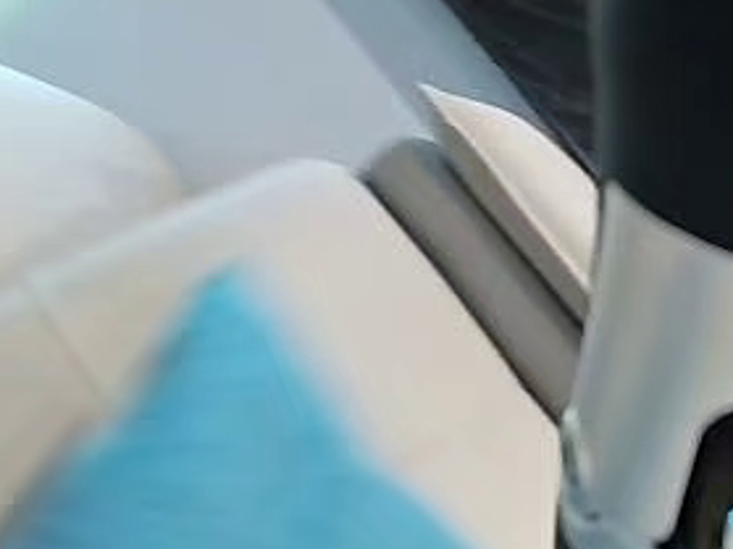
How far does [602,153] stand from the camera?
6.8 centimetres

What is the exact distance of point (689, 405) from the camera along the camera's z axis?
7.3cm

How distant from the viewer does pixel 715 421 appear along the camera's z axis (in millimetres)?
72

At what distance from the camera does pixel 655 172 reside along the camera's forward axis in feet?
0.20

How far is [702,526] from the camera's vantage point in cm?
8.2

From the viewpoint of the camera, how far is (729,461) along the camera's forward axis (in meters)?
0.07

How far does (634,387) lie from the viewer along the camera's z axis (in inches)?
3.00

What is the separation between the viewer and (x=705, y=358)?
6.8 cm
